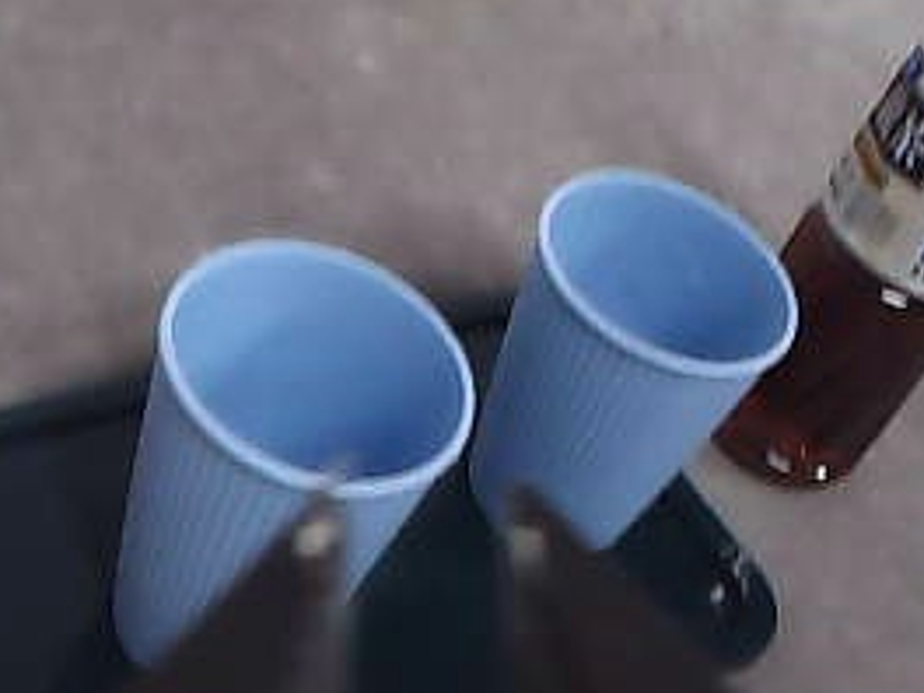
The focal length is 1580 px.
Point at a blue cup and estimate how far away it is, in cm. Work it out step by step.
Pixel: (656, 306)
Endpoints: (507, 328), (739, 397)
Size in the image = sqrt((739 - 507)^2 + (397 - 328)^2) = 242 px
True size ≈ 7.2 cm
Depth = focal length * true size / size in the image = 1580 * 7.2 / 242 = 47.0 cm
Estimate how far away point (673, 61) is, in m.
0.805
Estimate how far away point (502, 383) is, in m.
0.502
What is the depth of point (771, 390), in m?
0.575
